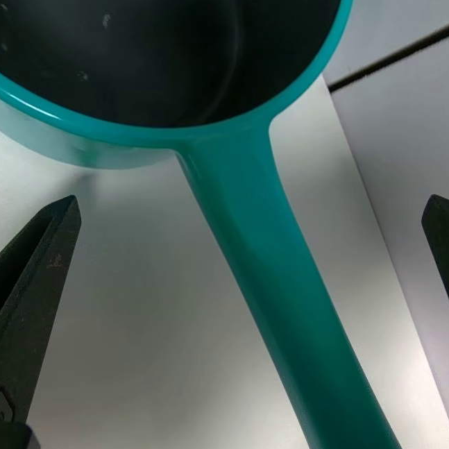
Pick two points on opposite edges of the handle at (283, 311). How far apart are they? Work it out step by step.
True span ≈ 1.8 cm
Endpoints: (257, 323), (328, 293)
Span in the image = √((328 - 257)² + (323 - 293)²) = 77 px
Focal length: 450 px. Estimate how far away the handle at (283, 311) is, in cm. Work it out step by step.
Distance from the camera = focal length · true span / span in the image = 450 · 1.8 / 77 = 10.5 cm
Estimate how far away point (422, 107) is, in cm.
16.1
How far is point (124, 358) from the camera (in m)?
0.16
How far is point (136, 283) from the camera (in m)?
0.16
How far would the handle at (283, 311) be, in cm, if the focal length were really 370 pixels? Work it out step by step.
Distance from the camera = focal length · true span / span in the image = 370 · 1.8 / 77 = 8.6 cm
